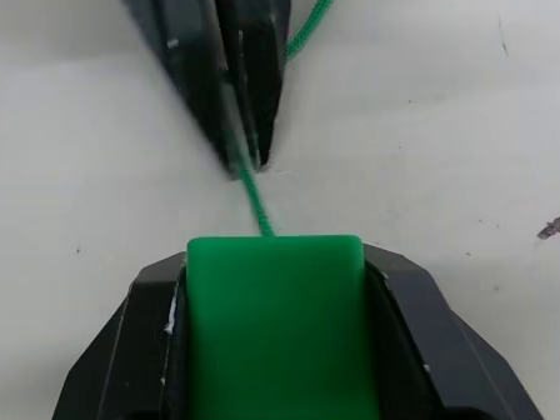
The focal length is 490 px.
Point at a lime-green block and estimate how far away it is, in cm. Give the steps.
Pixel: (281, 351)
Opposite edges: (190, 334), (368, 329)
Size in pixels = √((368 - 190)² + (334 - 329)²) = 178 px
True size ≈ 2.8 cm
Distance from the camera = focal length · true size / size in pixels = 490 · 2.8 / 178 = 7.7 cm
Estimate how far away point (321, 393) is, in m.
0.074
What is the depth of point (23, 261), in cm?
10.4
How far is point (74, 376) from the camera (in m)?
0.065
